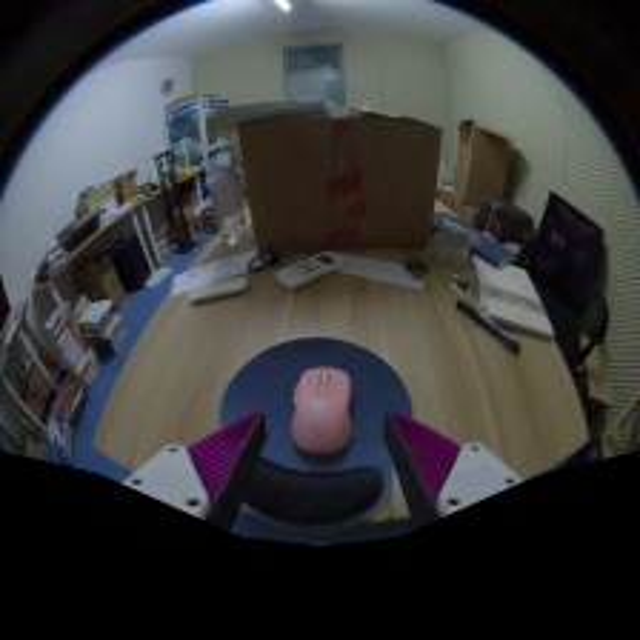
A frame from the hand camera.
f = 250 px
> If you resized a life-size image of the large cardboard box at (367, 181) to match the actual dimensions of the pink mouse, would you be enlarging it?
No
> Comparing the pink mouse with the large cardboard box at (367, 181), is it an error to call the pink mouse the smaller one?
No
